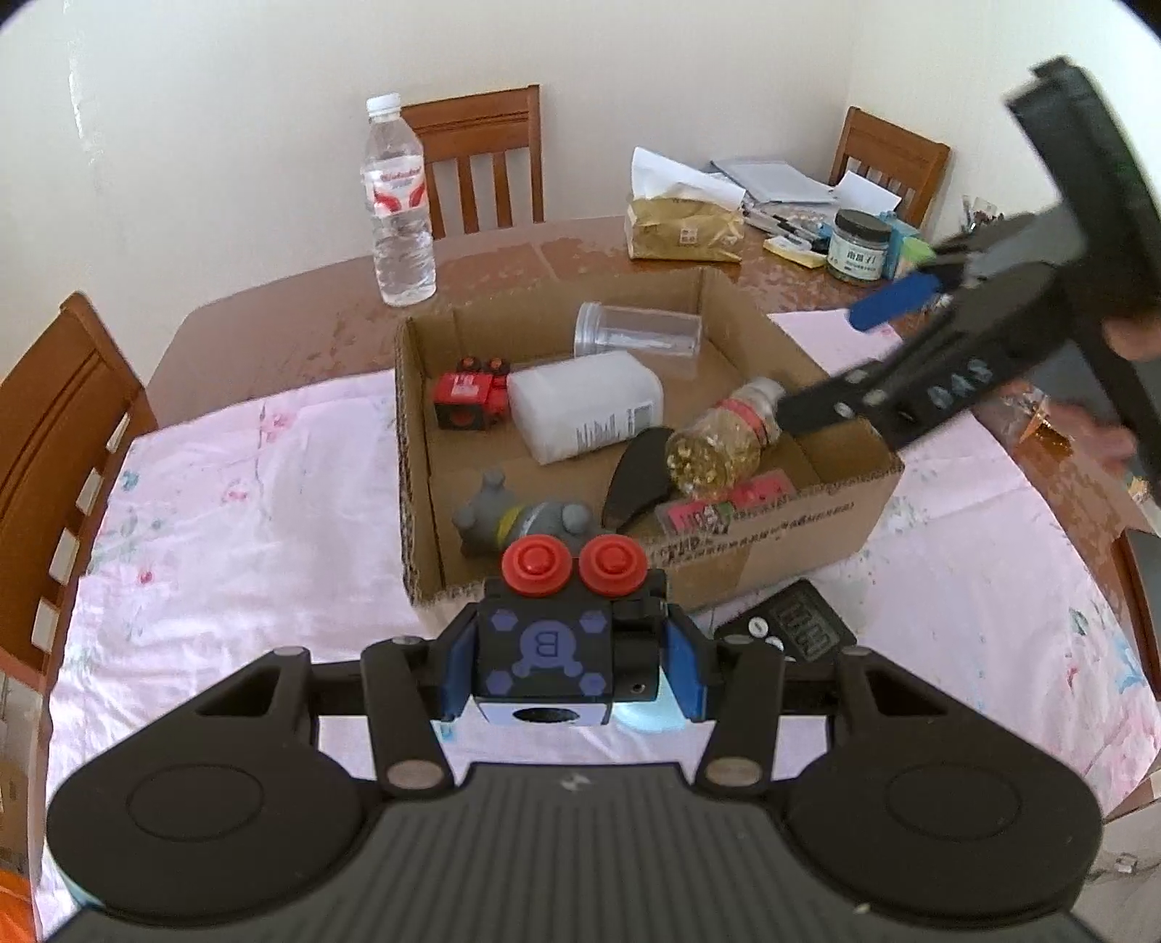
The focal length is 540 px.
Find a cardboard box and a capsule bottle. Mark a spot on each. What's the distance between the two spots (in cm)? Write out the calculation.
Cardboard box: pixel (790, 535), depth ≈ 24.9 cm
Capsule bottle: pixel (717, 446), depth ≈ 27.4 cm
Gap in the image plane ≈ 5.5 cm
Depth gap = 27.4 - 24.9 = 2.5 cm
Straight-line distance = √(gap in the image plane² + depth gap²) = √(5.5² + 2.5²) = 6.0 cm
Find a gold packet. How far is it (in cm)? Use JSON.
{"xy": [680, 228], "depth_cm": 54.3}
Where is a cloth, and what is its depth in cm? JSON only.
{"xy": [239, 521], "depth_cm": 32.6}
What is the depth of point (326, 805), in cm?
5.0
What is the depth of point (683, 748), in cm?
23.4
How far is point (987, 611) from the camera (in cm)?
26.6
